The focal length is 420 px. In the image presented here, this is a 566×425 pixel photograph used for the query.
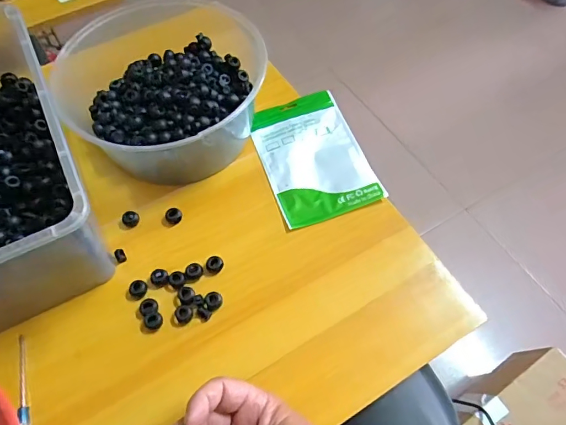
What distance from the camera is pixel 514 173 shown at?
1.296m

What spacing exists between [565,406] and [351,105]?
82.7cm

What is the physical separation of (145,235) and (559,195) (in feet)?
4.004

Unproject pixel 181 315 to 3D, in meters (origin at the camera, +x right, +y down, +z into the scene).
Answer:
(-0.100, 0.101, 0.413)

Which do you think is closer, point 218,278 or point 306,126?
point 218,278

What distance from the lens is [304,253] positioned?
447 mm

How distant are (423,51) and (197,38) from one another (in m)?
1.056

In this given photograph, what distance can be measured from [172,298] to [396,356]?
229mm

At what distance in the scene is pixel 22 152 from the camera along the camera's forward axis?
1.497 ft

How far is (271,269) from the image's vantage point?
1.434 ft

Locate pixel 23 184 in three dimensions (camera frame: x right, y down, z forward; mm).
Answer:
(-273, -29, 443)

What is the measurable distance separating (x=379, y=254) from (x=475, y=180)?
106.9 centimetres

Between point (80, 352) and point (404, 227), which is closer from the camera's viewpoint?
point (80, 352)

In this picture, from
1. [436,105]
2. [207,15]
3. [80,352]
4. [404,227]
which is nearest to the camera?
[80,352]

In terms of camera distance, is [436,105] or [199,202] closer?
[199,202]

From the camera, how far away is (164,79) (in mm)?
498

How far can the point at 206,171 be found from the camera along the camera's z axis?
0.492 meters

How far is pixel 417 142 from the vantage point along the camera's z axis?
1437 mm

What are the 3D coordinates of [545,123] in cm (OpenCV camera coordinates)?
(74.7, -25.4, 119.9)

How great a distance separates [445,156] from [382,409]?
1.158m

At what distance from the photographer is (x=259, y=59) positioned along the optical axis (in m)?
0.464

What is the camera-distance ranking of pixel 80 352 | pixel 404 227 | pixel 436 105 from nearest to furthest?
1. pixel 80 352
2. pixel 404 227
3. pixel 436 105

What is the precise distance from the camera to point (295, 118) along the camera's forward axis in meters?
0.528
